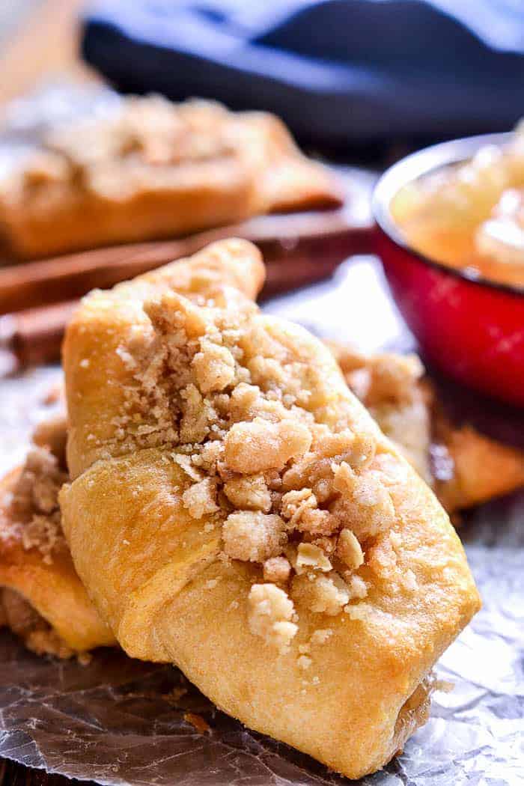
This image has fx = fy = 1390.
Input: What's the second crescent roll seen at (253, 516)'s width, in inches? No need to be exact.
Output: 2 inches.
Input: How much distance separates the camera from the second crescent roll seen at (253, 516), in inches? No need to be exact.
Output: 9 inches.
